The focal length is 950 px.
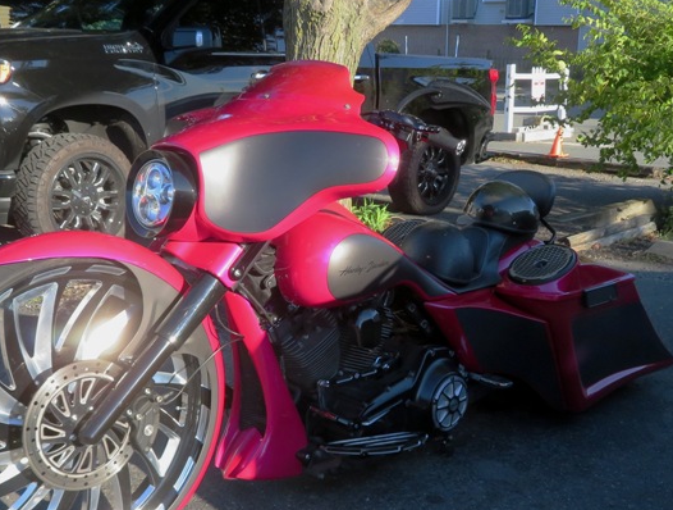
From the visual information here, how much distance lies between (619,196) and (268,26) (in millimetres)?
4026

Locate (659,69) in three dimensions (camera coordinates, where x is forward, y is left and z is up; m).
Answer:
(7.69, -2.52, 1.44)

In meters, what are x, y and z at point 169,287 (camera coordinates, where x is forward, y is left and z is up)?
(2.91, 0.52, -0.10)

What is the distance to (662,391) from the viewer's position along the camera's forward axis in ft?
15.5

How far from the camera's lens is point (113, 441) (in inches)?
117

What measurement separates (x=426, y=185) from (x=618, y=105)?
1.83 m

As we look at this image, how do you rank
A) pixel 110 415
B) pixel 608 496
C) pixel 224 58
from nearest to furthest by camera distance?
pixel 110 415 < pixel 608 496 < pixel 224 58

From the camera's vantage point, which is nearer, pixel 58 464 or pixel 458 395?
pixel 58 464

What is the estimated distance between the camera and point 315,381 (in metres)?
3.35

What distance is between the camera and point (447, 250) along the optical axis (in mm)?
3832

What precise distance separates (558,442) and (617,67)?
454 cm

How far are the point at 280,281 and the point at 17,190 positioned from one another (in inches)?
153

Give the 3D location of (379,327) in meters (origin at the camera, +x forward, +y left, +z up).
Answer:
(3.53, -0.16, -0.27)

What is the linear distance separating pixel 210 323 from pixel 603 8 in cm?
623

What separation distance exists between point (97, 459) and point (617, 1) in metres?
6.47

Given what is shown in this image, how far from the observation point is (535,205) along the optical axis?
438 cm

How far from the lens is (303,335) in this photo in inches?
131

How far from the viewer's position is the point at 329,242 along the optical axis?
3222mm

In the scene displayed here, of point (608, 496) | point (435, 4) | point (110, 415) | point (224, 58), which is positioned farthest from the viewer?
point (435, 4)

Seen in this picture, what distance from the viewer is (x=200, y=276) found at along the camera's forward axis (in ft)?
9.69

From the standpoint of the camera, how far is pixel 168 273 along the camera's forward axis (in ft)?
9.56

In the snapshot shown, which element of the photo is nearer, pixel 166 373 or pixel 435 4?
pixel 166 373

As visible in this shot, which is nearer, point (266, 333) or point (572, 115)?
point (266, 333)
